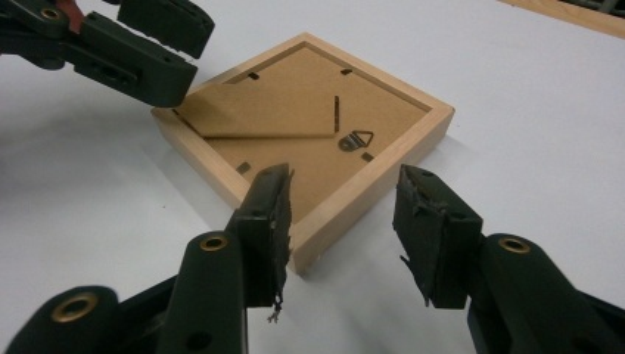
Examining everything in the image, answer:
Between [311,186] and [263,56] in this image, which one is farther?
[263,56]

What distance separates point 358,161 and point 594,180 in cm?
14.0

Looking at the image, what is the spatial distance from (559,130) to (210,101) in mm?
220

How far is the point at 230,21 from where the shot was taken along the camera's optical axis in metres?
0.30

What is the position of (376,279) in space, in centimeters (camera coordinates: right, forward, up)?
(3.0, 14.8, -4.8)

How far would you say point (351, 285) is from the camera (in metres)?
0.15

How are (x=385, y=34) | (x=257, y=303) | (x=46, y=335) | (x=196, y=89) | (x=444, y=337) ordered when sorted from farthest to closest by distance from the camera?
(x=385, y=34) > (x=196, y=89) > (x=444, y=337) > (x=257, y=303) > (x=46, y=335)

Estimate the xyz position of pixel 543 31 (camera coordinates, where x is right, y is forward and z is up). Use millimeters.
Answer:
(206, 284, 129)

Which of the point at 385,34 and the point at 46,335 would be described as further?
the point at 385,34

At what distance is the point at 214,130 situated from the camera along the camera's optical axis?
0.552ft

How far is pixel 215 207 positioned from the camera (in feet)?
0.57

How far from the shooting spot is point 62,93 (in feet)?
0.79

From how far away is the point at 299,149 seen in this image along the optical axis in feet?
0.53

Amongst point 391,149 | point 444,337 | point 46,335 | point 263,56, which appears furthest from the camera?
point 263,56

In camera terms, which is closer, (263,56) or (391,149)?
(391,149)

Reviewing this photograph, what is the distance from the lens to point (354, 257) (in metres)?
0.15

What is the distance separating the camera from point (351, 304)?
0.14 m

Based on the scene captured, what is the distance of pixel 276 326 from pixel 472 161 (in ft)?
0.47

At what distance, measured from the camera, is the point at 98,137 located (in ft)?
0.69

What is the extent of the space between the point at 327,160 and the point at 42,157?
0.597 feet

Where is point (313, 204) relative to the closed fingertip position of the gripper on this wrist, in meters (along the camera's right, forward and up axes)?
(-0.008, 0.030, -0.006)

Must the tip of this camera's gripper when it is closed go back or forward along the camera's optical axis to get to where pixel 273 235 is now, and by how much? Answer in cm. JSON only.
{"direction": "back", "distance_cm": 3.8}

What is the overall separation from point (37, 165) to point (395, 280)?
0.719 feet

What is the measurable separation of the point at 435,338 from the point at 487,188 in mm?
90

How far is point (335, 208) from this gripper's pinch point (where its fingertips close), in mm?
25

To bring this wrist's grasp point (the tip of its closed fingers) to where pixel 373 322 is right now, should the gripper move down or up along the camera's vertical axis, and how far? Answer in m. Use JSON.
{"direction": "down", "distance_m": 0.056}

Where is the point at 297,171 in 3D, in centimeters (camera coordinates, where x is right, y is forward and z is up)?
(-0.7, 15.4, 0.2)
